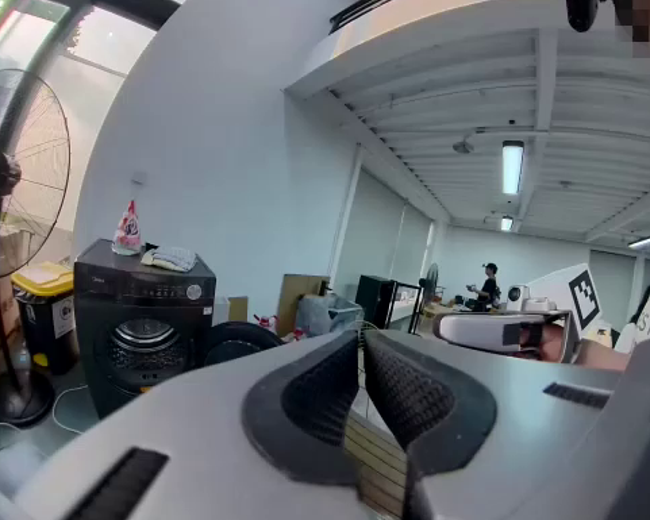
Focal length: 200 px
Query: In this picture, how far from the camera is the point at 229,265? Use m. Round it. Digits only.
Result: 1.6
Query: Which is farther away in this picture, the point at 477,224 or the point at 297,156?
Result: point at 477,224
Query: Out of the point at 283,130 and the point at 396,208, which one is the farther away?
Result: point at 396,208
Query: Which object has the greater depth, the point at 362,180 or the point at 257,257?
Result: point at 362,180
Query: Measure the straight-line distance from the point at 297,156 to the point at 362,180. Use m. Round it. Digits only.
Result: 1.1
